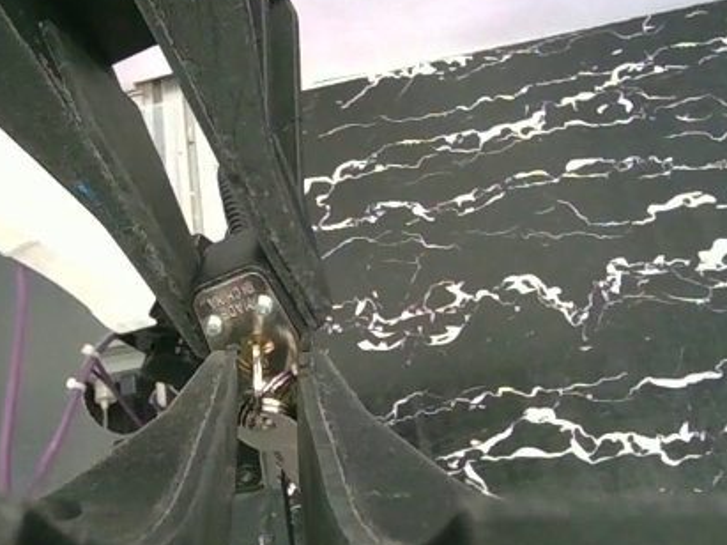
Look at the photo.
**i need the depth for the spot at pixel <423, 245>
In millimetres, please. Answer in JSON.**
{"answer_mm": 637}

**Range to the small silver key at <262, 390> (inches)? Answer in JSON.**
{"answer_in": 5.8}

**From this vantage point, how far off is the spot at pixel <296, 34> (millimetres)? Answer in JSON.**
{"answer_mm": 191}

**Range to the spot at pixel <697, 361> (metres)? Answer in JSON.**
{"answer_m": 0.572}

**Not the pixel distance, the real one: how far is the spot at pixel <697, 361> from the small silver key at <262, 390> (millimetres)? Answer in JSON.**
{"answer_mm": 496}

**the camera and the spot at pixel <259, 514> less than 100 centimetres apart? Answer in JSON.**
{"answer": true}

